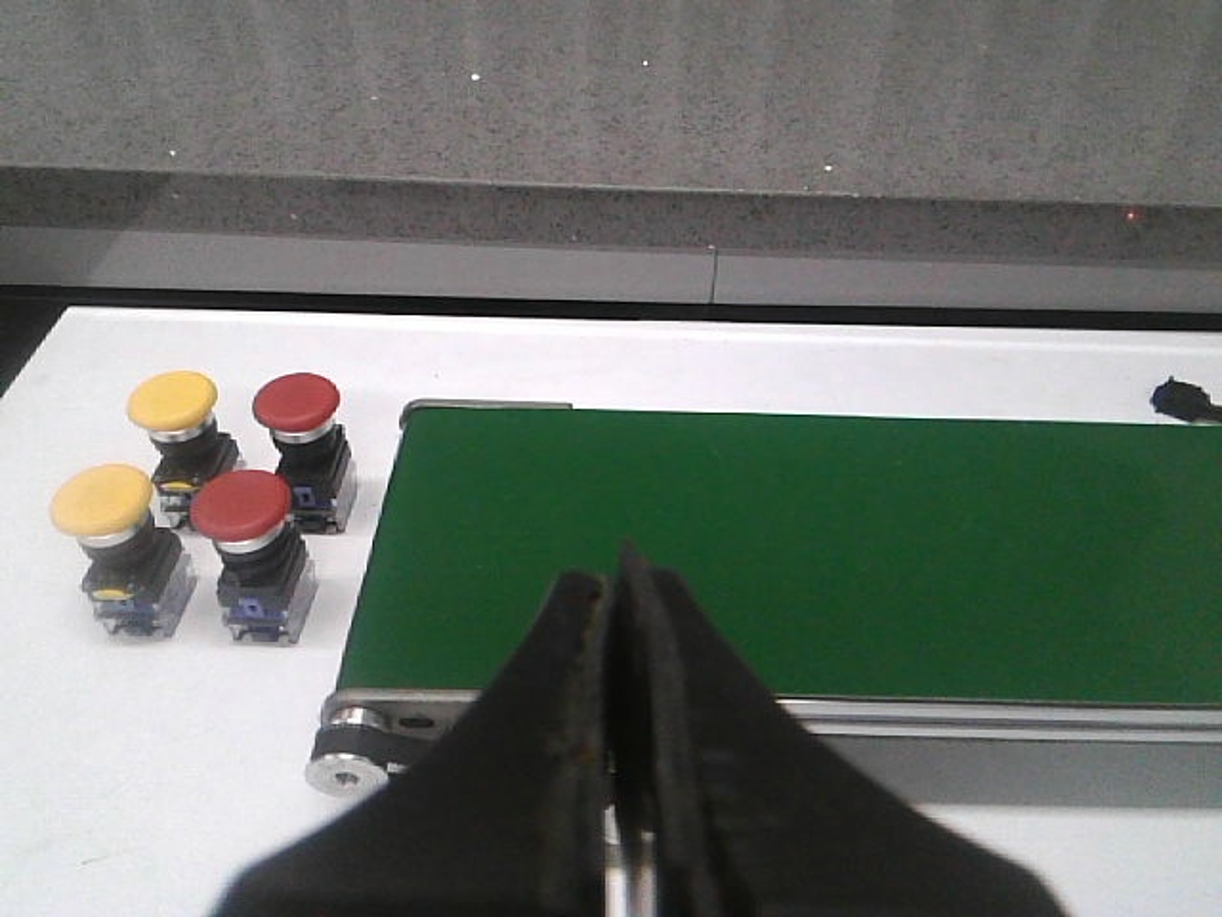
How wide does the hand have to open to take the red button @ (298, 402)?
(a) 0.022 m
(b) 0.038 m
b
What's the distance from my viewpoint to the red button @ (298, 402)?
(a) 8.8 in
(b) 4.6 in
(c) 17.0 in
c
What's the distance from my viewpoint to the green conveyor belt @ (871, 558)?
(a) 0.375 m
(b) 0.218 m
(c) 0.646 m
a
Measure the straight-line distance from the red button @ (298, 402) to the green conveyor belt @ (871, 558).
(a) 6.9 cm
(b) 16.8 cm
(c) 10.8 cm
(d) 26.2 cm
d
